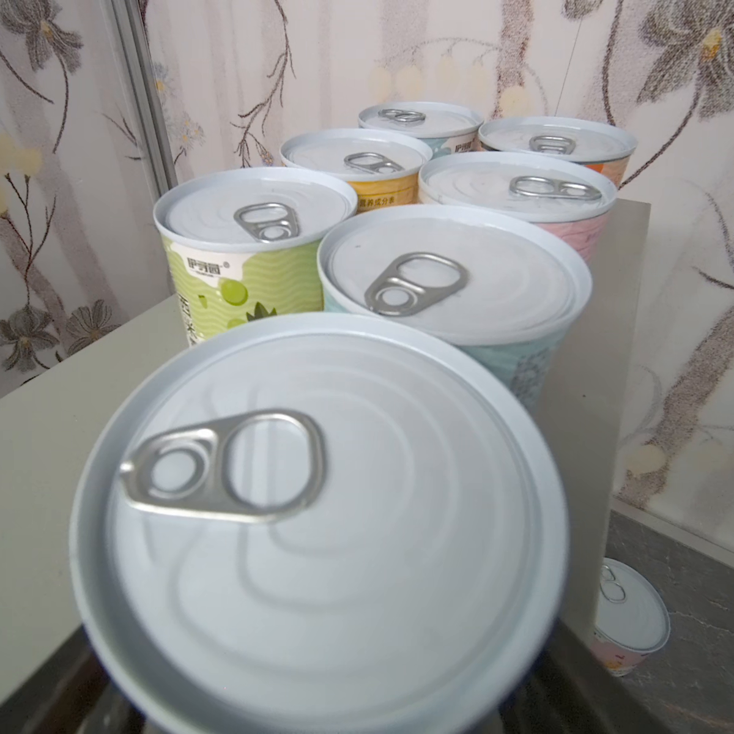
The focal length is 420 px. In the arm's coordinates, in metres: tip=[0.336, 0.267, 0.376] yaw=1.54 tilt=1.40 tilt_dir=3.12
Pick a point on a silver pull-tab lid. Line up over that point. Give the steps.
Silver pull-tab lid: pixel (205, 498)
Where the gripper would land: (317, 589)
Offset right in the image ≈ -0.016 m
Offset up in the image ≈ -0.006 m (measured in the arm's xy plane; from this camera angle, the point appears above the landing spot)
Image right, in the arm's axes = (cos(yaw), sin(yaw)) = (cos(1.54), sin(1.54)) = (0.031, 1.000)
Image up, in the arm's axes = (-sin(yaw), cos(yaw)) = (-1.000, 0.031)
Move = offset right * image right + offset up * image up = -0.016 * (0.031, 1.000) + (-0.006) * (-1.000, 0.031) = (0.006, -0.016) m
Goal = tip + move = (0.336, 0.267) + (0.006, -0.016) = (0.342, 0.251) m
Length of the move = sqrt(0.006^2 + (-0.016)^2) = 0.017 m
Lined up to begin with (within 0.02 m)? 0.017 < 0.02, so yes
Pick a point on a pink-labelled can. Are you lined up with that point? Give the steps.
Pink-labelled can: pixel (556, 194)
Where the gripper would land: (317, 589)
Offset right in the image ≈ 0.094 m
Offset up in the image ≈ 0.116 m
Image right, in the arm's axes = (cos(yaw), sin(yaw)) = (cos(1.54), sin(1.54)) = (0.031, 1.000)
Image up, in the arm's axes = (-sin(yaw), cos(yaw)) = (-1.000, 0.031)
Move = offset right * image right + offset up * image up = 0.094 * (0.031, 1.000) + 0.116 * (-1.000, 0.031) = (-0.113, 0.098) m
Goal = tip + move = (0.336, 0.267) + (-0.113, 0.098) = (0.223, 0.365) m
Length of the move = sqrt((-0.113)^2 + 0.098^2) = 0.150 m
Lined up (within 0.02 m)? 0.150 >= 0.02, so no
